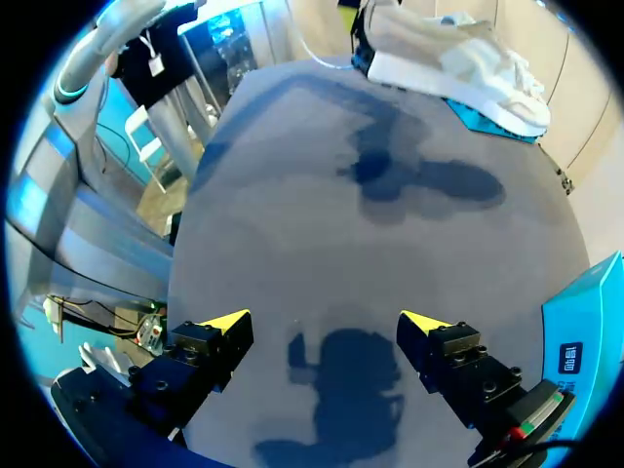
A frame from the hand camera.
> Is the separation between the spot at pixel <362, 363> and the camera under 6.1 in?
No.
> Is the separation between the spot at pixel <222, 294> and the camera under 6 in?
No.
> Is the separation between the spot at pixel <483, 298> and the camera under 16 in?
Yes.
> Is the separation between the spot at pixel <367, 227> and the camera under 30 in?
Yes.
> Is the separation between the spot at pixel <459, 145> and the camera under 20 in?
Yes.
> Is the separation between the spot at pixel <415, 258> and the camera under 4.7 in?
No.
